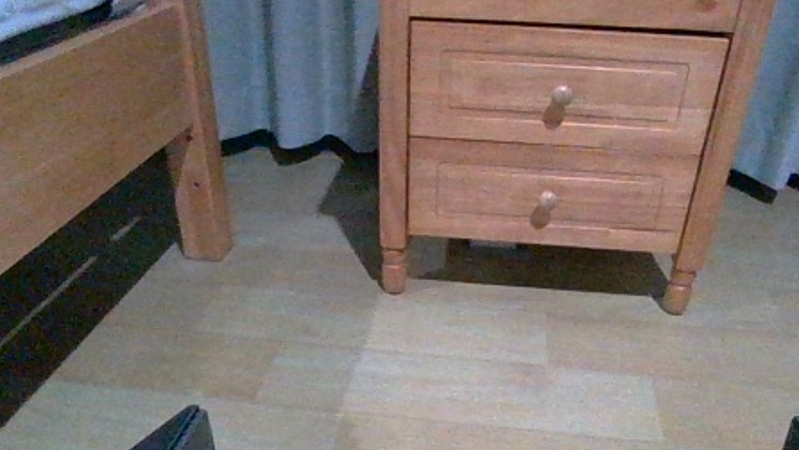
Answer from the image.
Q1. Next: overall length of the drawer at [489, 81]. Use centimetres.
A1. 36.3 centimetres

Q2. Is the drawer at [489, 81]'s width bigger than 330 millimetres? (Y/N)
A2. N

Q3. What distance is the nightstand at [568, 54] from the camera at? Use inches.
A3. 33.1 inches

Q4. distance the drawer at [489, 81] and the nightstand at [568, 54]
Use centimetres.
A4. 9.8 centimetres

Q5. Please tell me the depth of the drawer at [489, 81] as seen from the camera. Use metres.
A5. 0.868 metres

